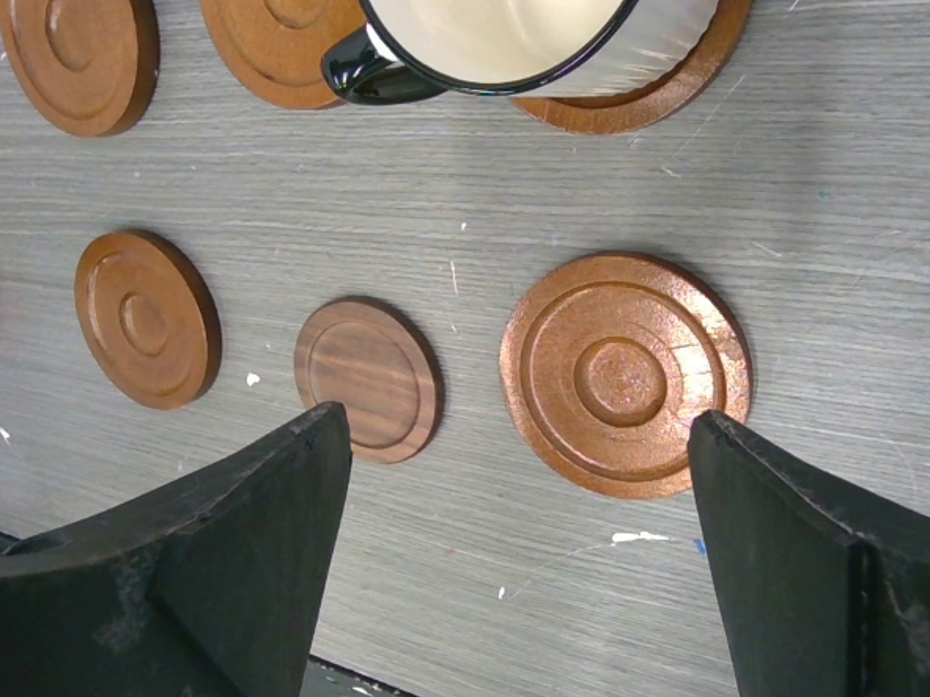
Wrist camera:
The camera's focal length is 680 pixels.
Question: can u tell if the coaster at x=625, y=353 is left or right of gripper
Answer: Right

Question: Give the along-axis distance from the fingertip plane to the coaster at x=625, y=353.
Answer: ~98 millimeters

